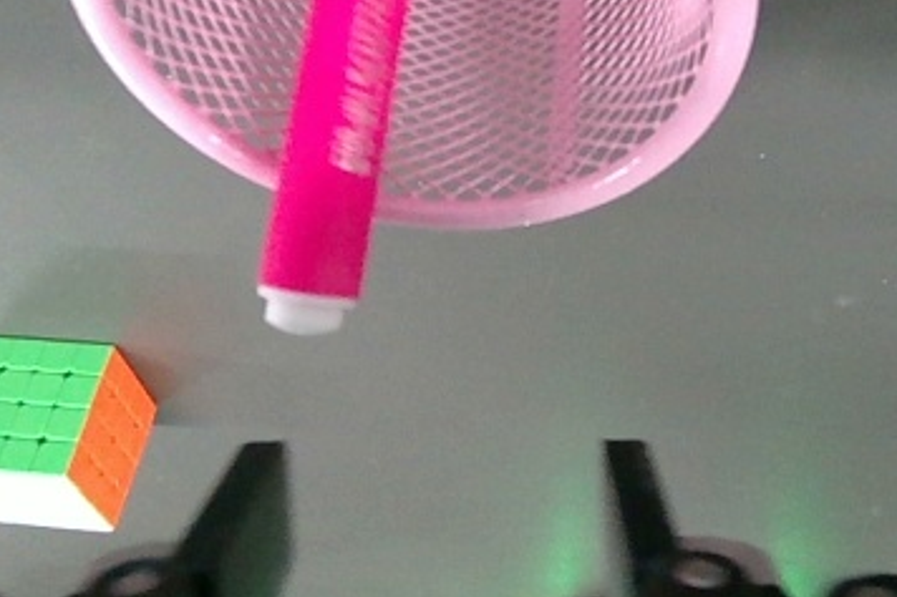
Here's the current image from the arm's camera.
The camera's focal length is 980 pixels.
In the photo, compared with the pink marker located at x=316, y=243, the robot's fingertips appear lower.
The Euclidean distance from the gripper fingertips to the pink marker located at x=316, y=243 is 72 millimeters.
